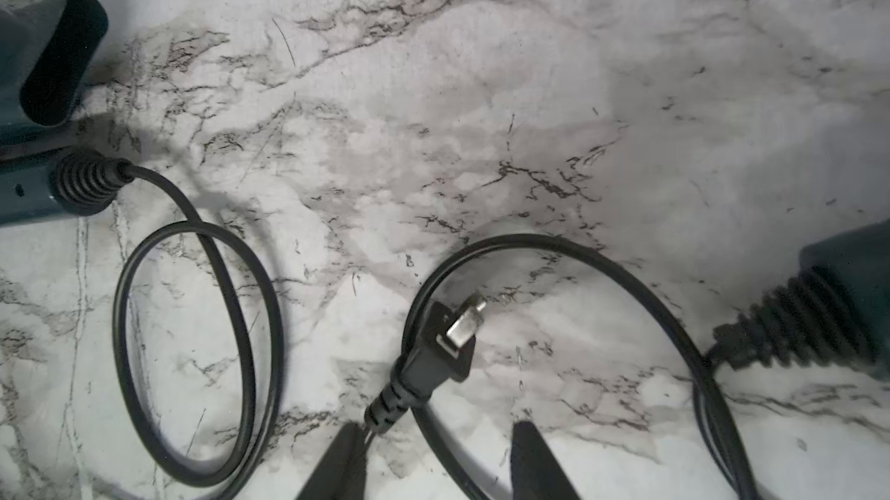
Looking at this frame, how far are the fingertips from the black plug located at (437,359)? I'd put it at 4.0 cm.
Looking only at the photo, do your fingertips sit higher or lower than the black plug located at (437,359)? The fingertips are lower in the photo.
